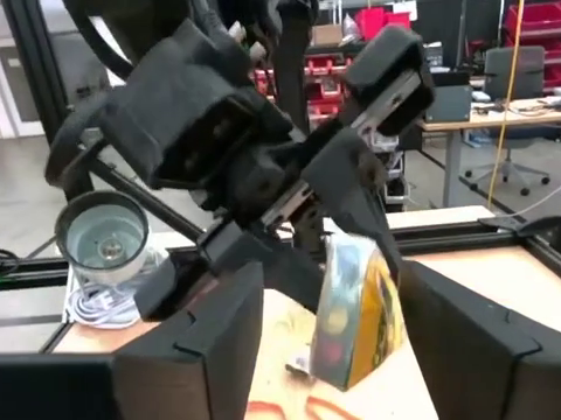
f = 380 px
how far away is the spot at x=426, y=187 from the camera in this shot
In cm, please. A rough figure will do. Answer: 304cm, roughly.
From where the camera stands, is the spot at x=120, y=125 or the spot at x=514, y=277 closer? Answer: I'd say the spot at x=120, y=125.
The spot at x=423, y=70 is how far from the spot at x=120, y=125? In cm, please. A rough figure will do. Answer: roughly 13cm
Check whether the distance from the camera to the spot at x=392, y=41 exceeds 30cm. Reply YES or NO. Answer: NO
